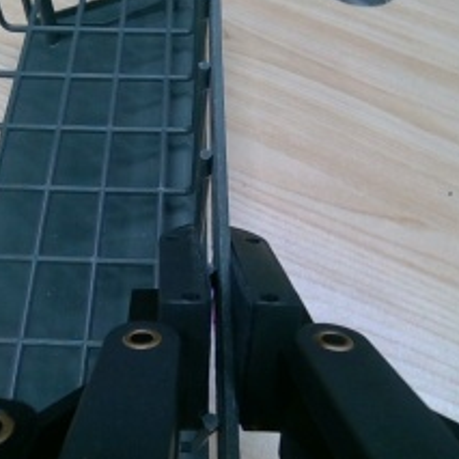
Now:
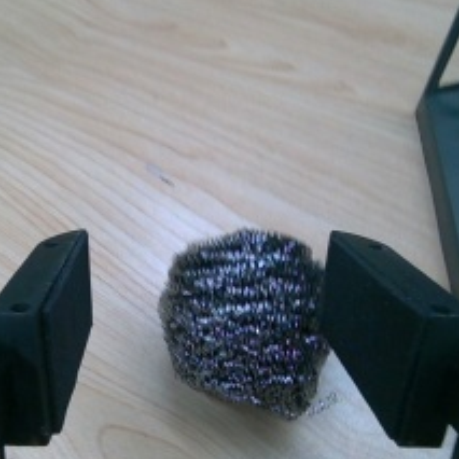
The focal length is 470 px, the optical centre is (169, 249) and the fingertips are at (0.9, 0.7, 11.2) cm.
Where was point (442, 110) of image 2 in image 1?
[36, 45]
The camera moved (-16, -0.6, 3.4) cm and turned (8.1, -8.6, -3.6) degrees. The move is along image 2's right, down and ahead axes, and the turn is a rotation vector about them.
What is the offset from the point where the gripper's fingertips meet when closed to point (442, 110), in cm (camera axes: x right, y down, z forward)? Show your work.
Same point in image 1: (36, 45)
Lens distortion: small
Without the rotation = (36, 45) rotated by (-8.1, 8.6, 3.6) degrees = (124, 119)
Disparity in x = 124 - 442 = -318 px
Pixels from centre = 124 - 169 = -45 px
Depth = (focal length * move right - pixels from centre * move ahead) / disparity = (470 * (-16) - (-45) * 3.4) / (-318) = (-7520 - (-153)) / (-318) = -7367 / (-318) = 23.2 cm
Right of the camera = (x - centre x) * depth / focal length = (442 - 169) * 23.2 / 470 = 13.5 cm
Down from the camera = (y - centre y) * depth / focal length = (110 - 249) * 23.2 / 470 = -6.9 cm
Offset = (right, down, depth) - fingertips = (13.5, -6.9, 23.2) - (0.9, 0.7, 11.2) = (12.6, -7.6, 12.0) cm
If I closed now, would that point be between the fingertips? no
